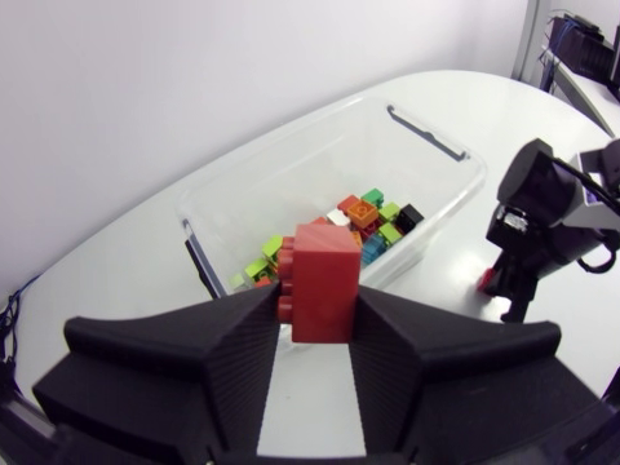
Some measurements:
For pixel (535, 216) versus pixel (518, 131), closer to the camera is pixel (535, 216).
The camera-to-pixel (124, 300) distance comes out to 417 mm.
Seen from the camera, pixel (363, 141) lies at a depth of 382 mm.
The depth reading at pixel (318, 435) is 290 mm.
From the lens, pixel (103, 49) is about 305 mm away.
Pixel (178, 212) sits 268 mm from the camera.
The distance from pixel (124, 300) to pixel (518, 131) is 884 mm.
